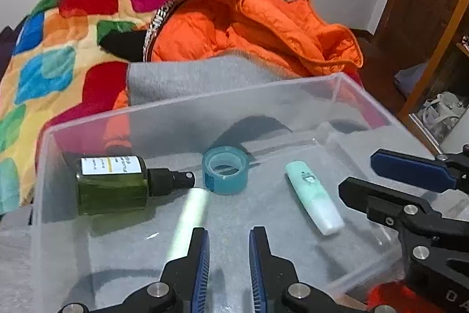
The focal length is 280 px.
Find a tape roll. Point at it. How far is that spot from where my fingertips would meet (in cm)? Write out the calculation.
Where the fingertips would meet: at (232, 238), depth ≈ 13.1 cm
Tape roll: at (225, 165), depth ≈ 23.4 cm
Forward = object depth − fingertip depth = 23.4 − 13.1 = 10.3 cm
Right of the fingertips ≈ -0.5 cm
Down from the fingertips ≈ -3.4 cm
Total distance = √(forward² + right² + down²) = √(10.3² + (-0.5)² + (-3.4)²) = 10.9 cm
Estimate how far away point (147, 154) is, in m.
0.217
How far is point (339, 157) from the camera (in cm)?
26.5
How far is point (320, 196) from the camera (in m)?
0.214
